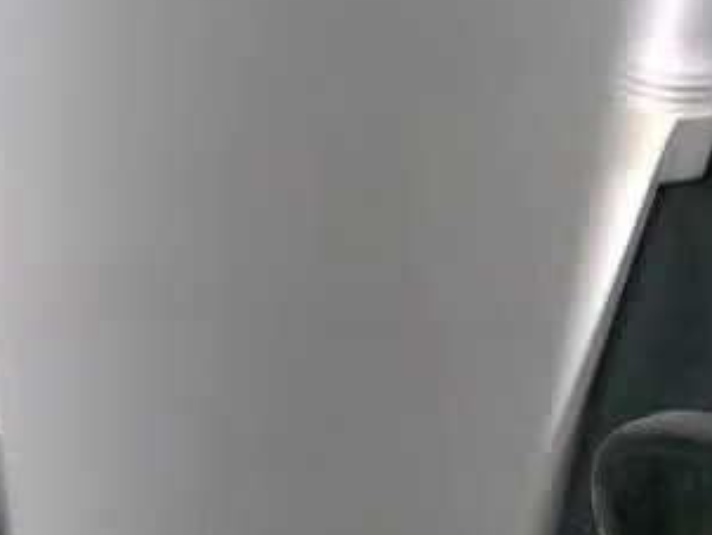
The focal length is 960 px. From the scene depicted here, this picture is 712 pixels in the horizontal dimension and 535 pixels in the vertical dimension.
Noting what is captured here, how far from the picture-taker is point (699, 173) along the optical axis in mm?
479

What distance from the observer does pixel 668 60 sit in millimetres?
467

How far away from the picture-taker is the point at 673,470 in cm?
8.8

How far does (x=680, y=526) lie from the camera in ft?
0.279

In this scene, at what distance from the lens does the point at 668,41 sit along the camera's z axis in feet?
1.527

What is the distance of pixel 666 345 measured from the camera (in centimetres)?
33.6

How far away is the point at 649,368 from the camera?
1.051ft

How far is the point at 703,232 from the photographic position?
1.404 feet

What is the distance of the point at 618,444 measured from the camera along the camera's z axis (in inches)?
3.95
